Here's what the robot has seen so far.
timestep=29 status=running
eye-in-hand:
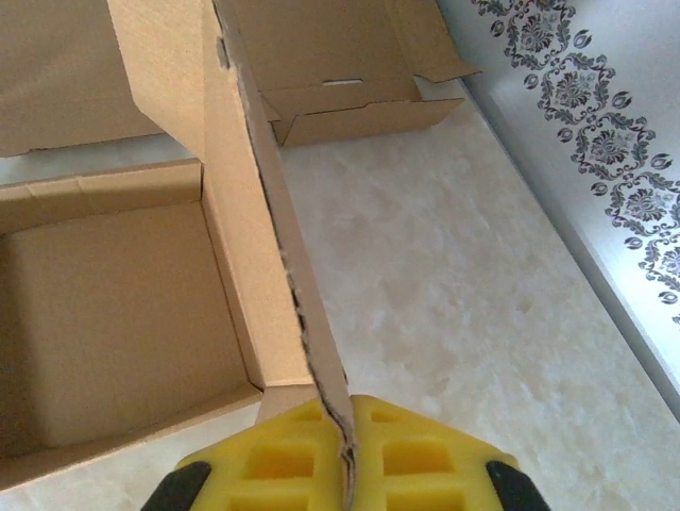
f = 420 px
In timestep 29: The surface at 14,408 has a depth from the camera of 24 centimetres.
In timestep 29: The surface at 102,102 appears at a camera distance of 30 centimetres.
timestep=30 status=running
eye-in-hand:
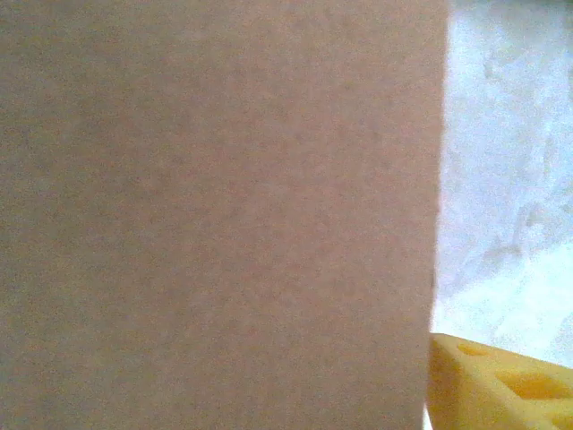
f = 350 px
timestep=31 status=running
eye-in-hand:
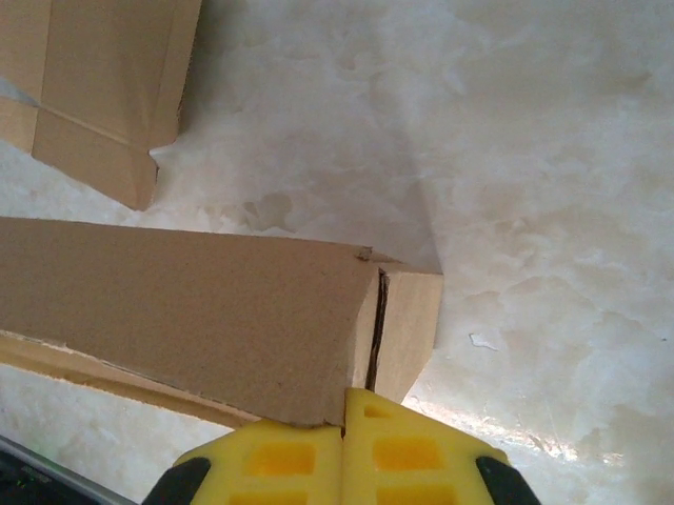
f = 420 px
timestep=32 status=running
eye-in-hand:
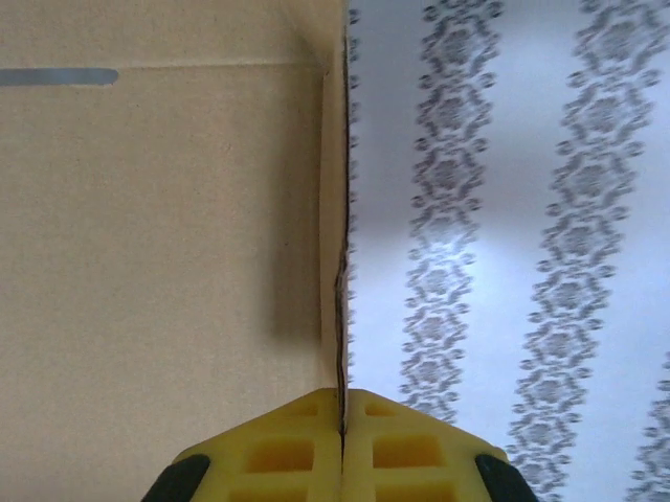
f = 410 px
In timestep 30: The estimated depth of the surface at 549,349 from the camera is 22 centimetres.
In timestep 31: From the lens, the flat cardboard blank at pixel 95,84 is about 35 centimetres away.
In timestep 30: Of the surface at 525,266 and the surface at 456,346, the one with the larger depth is the surface at 525,266.
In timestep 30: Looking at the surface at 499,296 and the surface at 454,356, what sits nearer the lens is the surface at 454,356.
